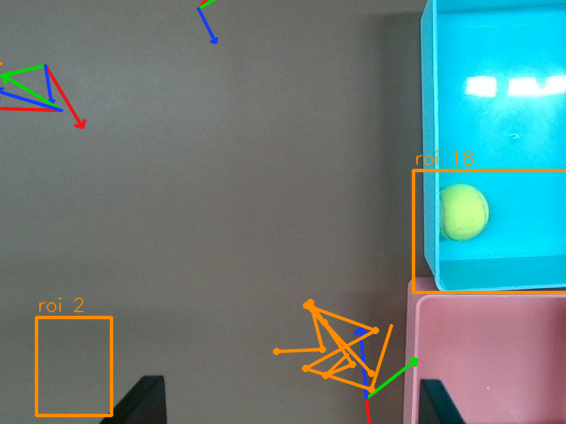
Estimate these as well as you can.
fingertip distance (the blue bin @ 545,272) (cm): 42.1
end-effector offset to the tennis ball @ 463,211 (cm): 17.0 right, 4.5 up and 32.6 forward
